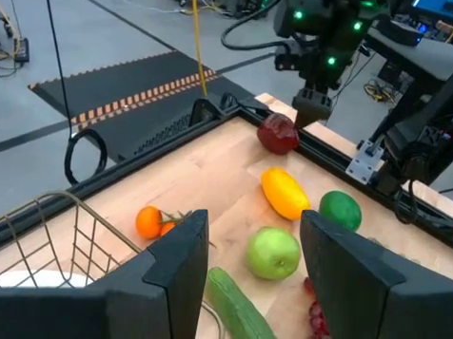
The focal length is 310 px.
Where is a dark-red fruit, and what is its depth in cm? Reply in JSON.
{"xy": [276, 131], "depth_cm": 64.3}
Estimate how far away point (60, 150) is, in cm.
165.7
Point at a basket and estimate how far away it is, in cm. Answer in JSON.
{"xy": [65, 254], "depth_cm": 38.5}
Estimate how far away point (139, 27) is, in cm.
322.4
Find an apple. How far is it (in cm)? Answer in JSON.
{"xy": [274, 248], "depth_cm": 40.7}
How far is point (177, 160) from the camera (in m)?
0.573
